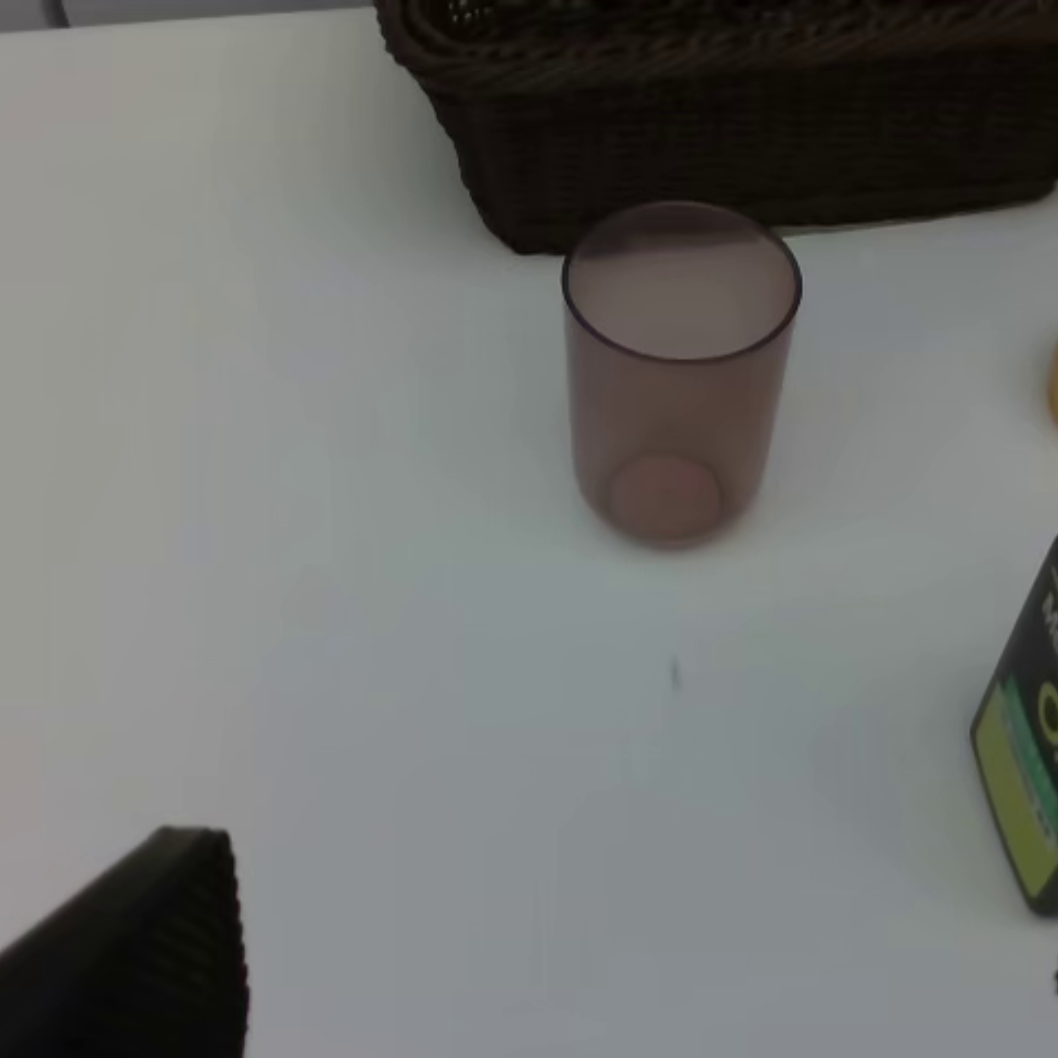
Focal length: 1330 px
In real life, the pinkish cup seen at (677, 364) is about 11 centimeters long.
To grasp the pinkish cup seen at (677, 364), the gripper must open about 6 centimeters.
